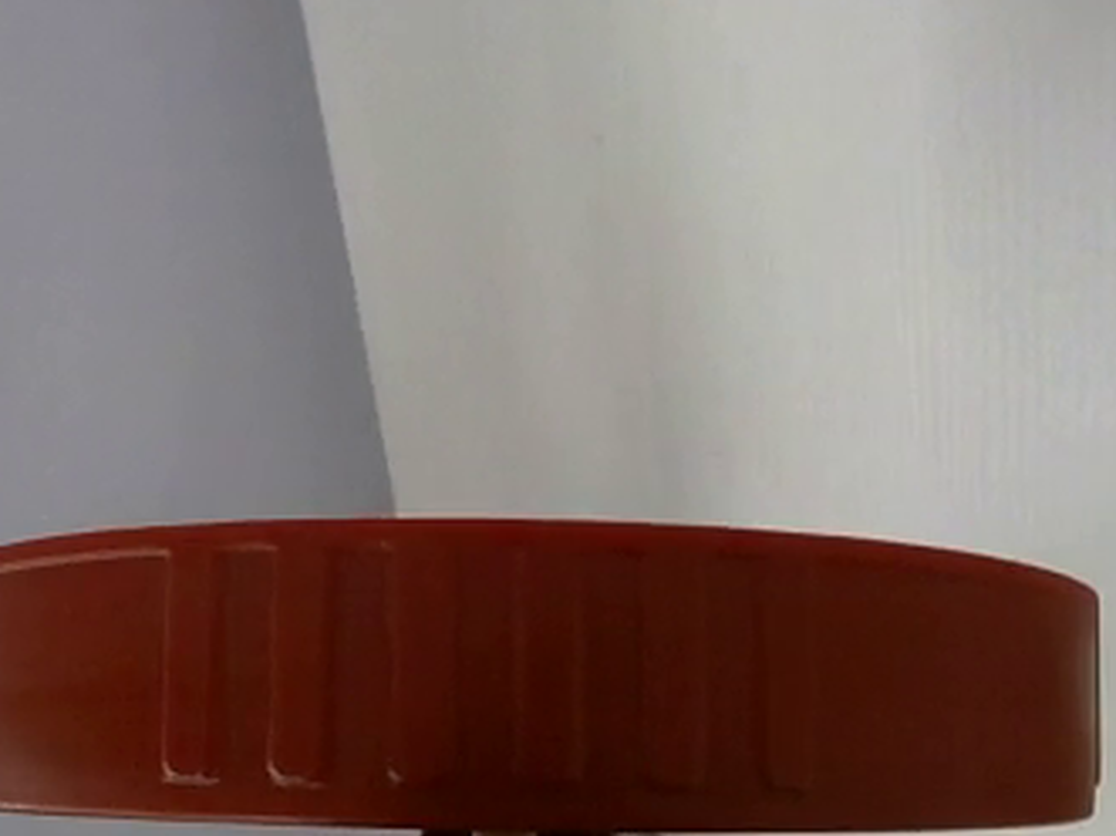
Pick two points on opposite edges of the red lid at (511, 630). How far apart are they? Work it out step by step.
Real size ≈ 2.0 cm
Edges: (508, 826), (514, 523)
Size in the image = √((514 − 508)² + (826 − 523)²) = 303 px
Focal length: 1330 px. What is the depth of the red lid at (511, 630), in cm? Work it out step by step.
Depth = focal length × real size ÷ size in the image = 1330 × 2.0 ÷ 303 = 8.8 cm
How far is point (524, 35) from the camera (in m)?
0.48
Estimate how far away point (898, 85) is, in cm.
33.1
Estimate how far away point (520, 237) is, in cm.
53.1
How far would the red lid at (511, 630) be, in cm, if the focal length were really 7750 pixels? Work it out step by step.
Depth = focal length × real size ÷ size in the image = 7750 × 2.0 ÷ 303 = 51.2 cm
